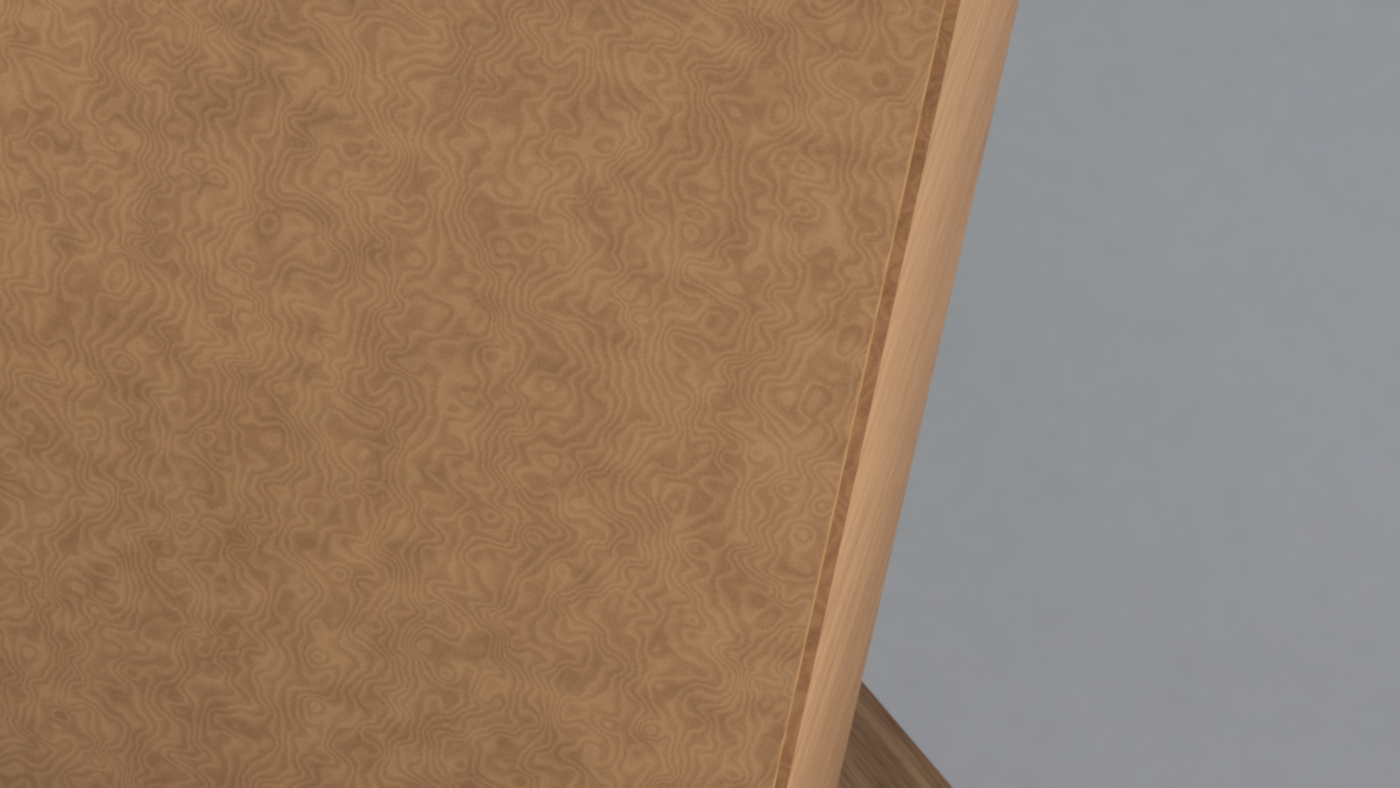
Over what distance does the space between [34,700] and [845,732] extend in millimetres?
371

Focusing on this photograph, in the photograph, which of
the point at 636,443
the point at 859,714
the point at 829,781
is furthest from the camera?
the point at 859,714

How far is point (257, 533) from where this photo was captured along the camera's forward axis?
4.011ft

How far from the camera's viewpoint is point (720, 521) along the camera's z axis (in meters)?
1.180

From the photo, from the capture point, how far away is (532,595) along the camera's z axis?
1212 millimetres

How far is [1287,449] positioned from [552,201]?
2.164 metres

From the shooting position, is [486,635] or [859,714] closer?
[486,635]

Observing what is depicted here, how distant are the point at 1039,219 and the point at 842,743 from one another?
187.9cm

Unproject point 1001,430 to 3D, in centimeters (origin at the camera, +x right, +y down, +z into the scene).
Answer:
(22.1, 2.7, 320.6)

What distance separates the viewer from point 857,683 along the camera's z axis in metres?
1.550

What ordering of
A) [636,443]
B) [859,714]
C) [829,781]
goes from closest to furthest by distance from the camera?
[636,443]
[829,781]
[859,714]

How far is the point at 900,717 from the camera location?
9.711 feet

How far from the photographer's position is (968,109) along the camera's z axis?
4.105ft

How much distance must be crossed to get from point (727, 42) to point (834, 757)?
48.9 centimetres

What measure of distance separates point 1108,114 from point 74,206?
7.940ft

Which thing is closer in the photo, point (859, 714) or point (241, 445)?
point (241, 445)

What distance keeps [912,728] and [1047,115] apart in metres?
0.732

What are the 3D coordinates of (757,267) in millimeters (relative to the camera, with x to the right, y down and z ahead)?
(15, -32, 1124)

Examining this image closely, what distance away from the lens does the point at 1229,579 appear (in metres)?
3.116

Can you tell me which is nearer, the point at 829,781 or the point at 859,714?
the point at 829,781

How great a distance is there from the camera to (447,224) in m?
1.139

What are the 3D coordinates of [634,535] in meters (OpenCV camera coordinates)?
(-0.018, 0.038, 1.190)

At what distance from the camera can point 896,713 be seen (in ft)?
9.719
